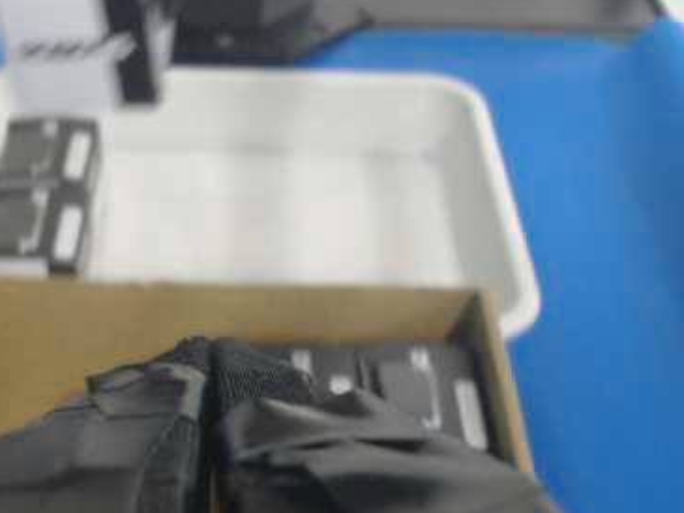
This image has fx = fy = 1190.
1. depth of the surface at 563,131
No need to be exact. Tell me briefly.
It's 0.73 m away.
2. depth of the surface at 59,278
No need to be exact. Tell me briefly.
It's 0.48 m away.
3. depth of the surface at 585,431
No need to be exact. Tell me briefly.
It's 0.54 m away.
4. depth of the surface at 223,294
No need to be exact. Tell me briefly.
It's 0.49 m away.
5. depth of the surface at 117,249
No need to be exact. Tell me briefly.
It's 0.60 m away.
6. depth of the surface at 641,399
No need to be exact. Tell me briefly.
It's 0.56 m away.
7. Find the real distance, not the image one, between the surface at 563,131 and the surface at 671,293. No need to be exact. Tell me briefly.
Around 0.15 m.
